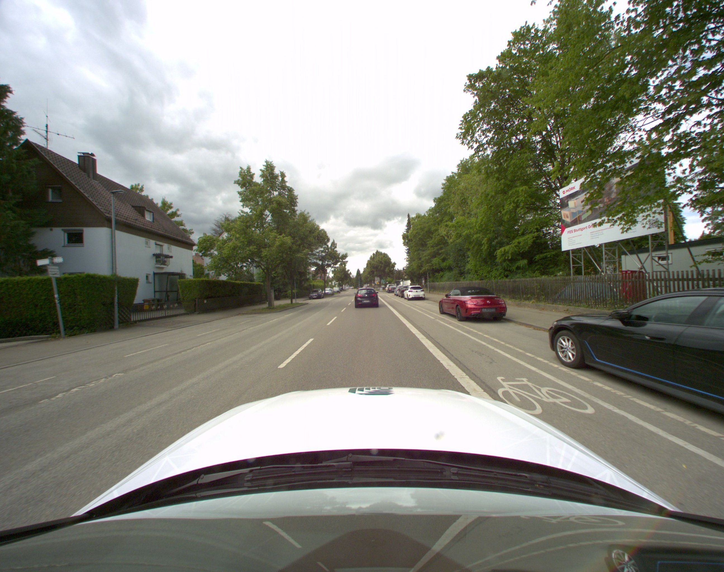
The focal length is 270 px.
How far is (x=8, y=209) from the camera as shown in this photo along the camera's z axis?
13479 millimetres

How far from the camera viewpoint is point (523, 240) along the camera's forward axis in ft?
51.4

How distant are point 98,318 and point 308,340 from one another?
10.3 metres

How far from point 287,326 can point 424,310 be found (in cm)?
849

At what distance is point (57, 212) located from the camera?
1677 centimetres

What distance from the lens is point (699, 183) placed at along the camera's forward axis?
6.41 metres

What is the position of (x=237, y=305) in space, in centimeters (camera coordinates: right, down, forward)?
(-1158, 190, 2415)

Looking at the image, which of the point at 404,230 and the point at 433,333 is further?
the point at 404,230

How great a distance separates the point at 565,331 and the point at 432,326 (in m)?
5.08

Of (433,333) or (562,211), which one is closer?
(433,333)

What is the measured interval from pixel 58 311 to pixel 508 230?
2403 centimetres

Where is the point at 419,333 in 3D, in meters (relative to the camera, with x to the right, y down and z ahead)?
(1.64, 1.52, 8.51)

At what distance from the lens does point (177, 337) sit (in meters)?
10.1

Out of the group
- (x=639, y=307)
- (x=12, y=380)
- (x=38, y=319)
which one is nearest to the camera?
(x=639, y=307)

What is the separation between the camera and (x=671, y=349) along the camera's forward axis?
324 centimetres

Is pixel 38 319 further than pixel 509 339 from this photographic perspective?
Yes

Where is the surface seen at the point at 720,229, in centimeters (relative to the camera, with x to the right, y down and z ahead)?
(951, -146, 729)

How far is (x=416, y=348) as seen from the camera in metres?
6.52

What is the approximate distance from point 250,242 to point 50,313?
32.6 feet

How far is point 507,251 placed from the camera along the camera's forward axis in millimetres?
16398

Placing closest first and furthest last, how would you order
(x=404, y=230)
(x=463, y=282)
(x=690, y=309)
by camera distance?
(x=690, y=309)
(x=463, y=282)
(x=404, y=230)

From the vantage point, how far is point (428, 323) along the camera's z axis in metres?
10.8

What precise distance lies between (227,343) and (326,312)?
913 centimetres
